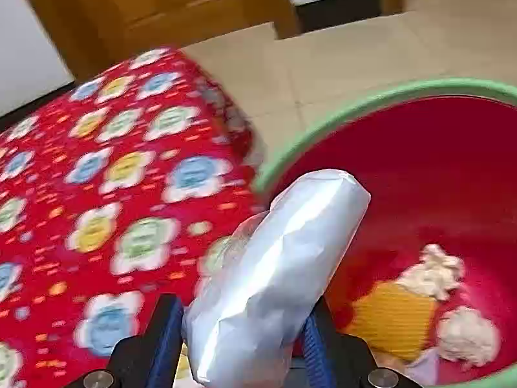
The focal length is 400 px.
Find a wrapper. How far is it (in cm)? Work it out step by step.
Pixel: (272, 281)
Edge pixels: (225, 257), (317, 301)
Span in the image = √((317 - 225)² + (301 - 257)²) = 102 px
Real span ≈ 2.8 cm
Depth = focal length × real span / span in the image = 400 × 2.8 / 102 = 11.0 cm
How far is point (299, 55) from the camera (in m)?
1.391
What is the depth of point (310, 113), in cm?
115.6
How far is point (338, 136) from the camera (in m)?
0.313
